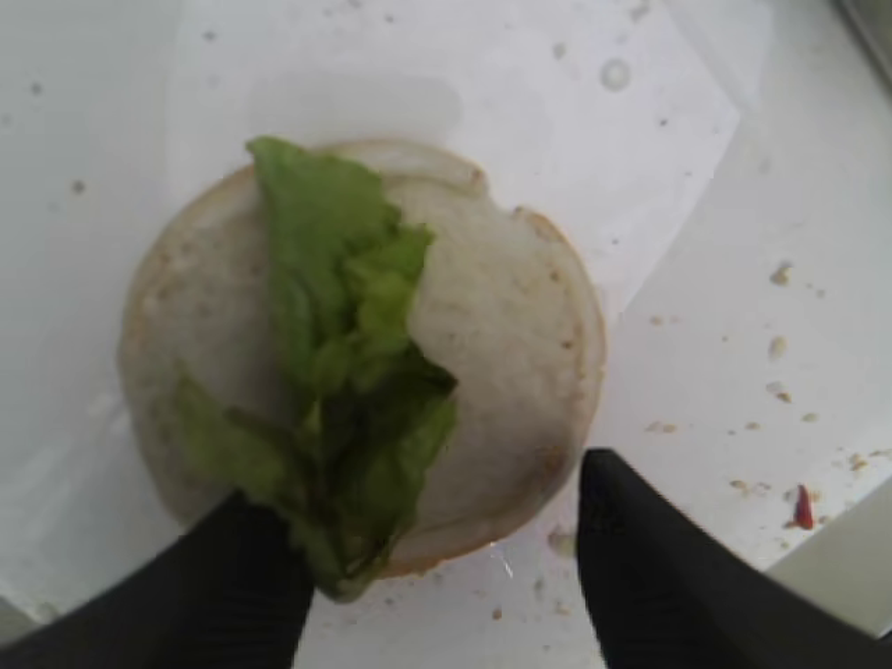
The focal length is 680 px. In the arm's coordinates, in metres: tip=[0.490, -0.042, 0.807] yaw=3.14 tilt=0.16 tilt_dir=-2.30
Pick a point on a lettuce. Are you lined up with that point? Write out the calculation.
Lettuce: at (342, 383)
Going straight down, the gripper lands at: (438, 455)
Offset right in the image ≈ -0.018 m
Offset up in the image ≈ 0.023 m
Image right, in the arm's axes = (cos(yaw), sin(yaw)) = (cos(3.14), sin(3.14)) = (-1.000, 0.002)
Image up, in the arm's axes = (-sin(yaw), cos(yaw)) = (-0.002, -1.000)
Move = offset right × image right + offset up × image up = -0.018 × (-1.000, 0.002) + 0.023 × (-0.002, -1.000) = (0.018, -0.023) m
New position = tip + move = (0.490, -0.042) + (0.018, -0.023) = (0.508, -0.065) m
Distance to move = √(0.018² + (-0.023)²) = 0.029 m
Lined up (within 0.02 m)? 0.029 ≥ 0.02, so no
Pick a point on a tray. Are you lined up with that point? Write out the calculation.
Tray: at (668, 181)
Going straight down, the gripper lands at: (438, 455)
Offset right in the image ≈ 0.047 m
Offset up in the image ≈ 0.053 m
Image right, in the arm's axes = (cos(yaw), sin(yaw)) = (cos(3.14), sin(3.14)) = (-1.000, 0.002)
Image up, in the arm's axes = (-sin(yaw), cos(yaw)) = (-0.002, -1.000)
Move = offset right × image right + offset up × image up = 0.047 × (-1.000, 0.002) + 0.053 × (-0.002, -1.000) = (-0.047, -0.053) m
New position = tip + move = (0.490, -0.042) + (-0.047, -0.053) = (0.443, -0.095) m
Distance to move = √((-0.047)² + (-0.053)²) = 0.071 m
Lined up (within 0.02 m)? 0.071 ≥ 0.02, so no
